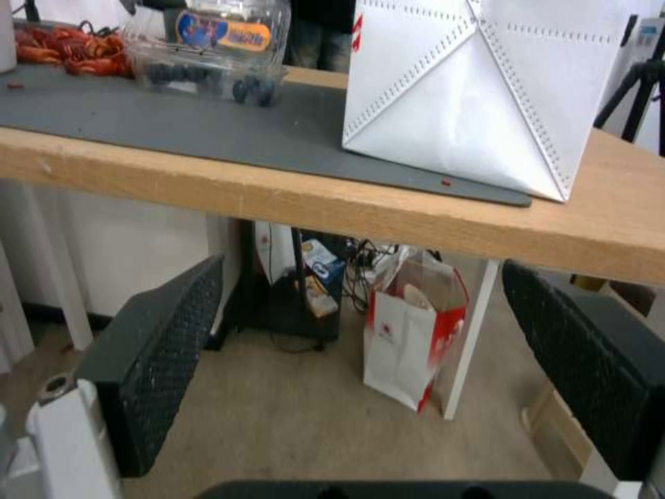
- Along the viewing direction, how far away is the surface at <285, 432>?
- approximately 1055mm
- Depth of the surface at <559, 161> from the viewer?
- approximately 278mm
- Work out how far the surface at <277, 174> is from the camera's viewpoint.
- approximately 262mm
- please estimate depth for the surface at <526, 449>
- approximately 1104mm
